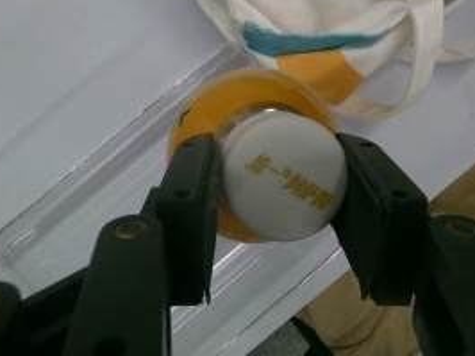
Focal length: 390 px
To pick up the white cap at (286, 172), how wide is it across? Tell me briefly.
Answer: Close to 2.9 centimeters.
Depth reading at the white cap at (286, 172)? Tell me briefly.
Answer: Approximately 9.1 centimeters.
